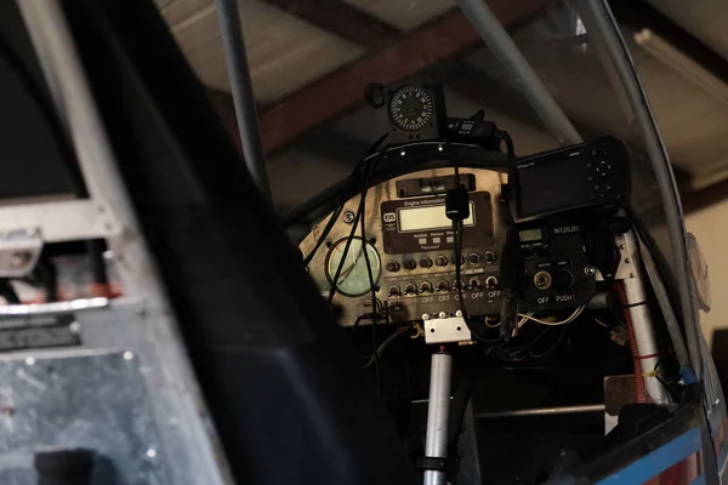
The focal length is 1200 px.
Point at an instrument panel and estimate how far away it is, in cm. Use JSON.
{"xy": [431, 254], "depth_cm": 164.3}
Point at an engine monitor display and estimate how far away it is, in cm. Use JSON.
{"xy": [433, 224], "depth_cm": 164.8}
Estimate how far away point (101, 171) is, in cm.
92.6
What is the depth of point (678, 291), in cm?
155.6
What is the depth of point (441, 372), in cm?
154.8
